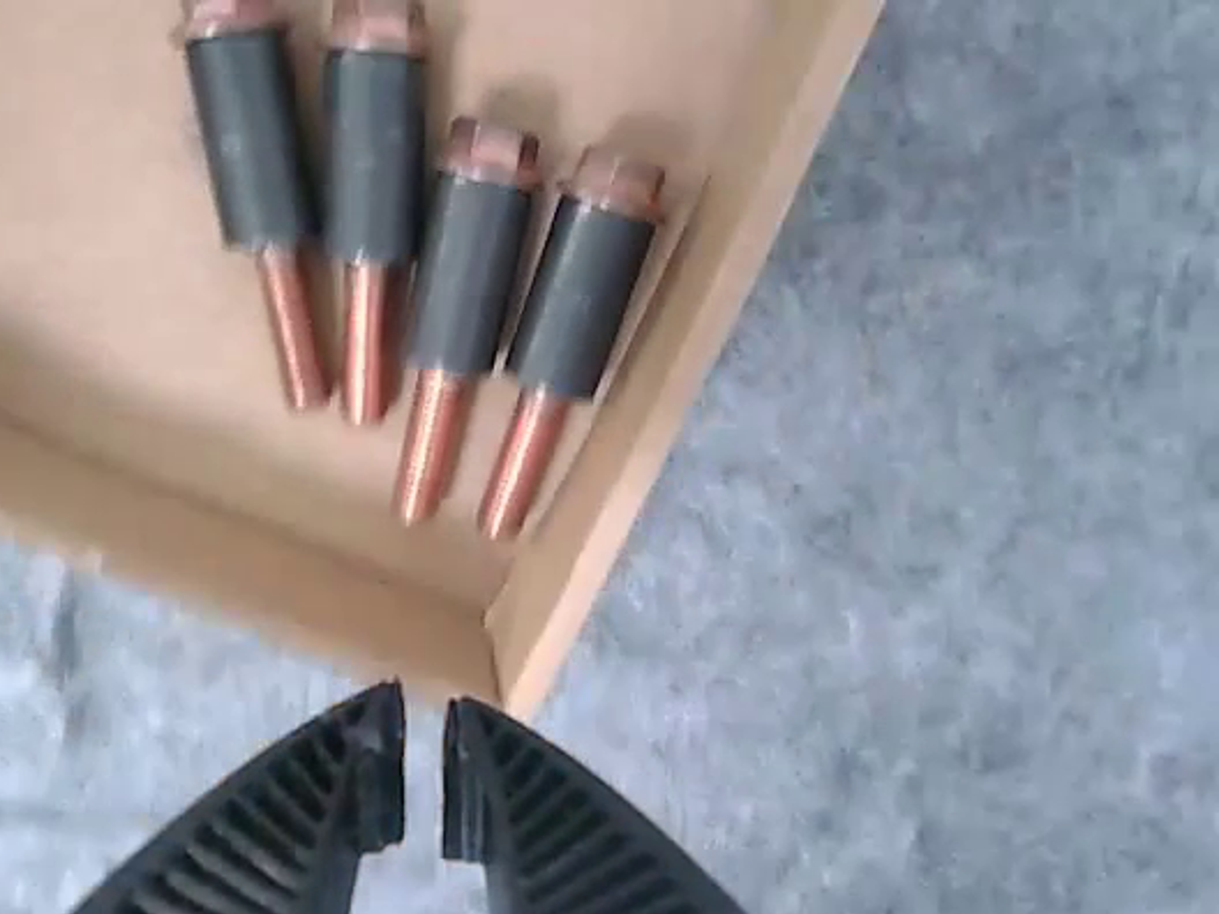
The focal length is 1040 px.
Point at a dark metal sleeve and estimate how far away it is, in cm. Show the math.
Location: (241, 70)
Edges: (205, 151), (298, 132)
Apparent size = √((298 − 205)² + (151 − 132)²) = 95 px
Real size ≈ 1.6 cm
Distance from the camera = focal length × real size ÷ apparent size = 1040 × 1.6 ÷ 95 = 17.5 cm
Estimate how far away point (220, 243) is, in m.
0.195
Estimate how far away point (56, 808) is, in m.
0.226
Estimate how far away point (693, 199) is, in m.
0.188
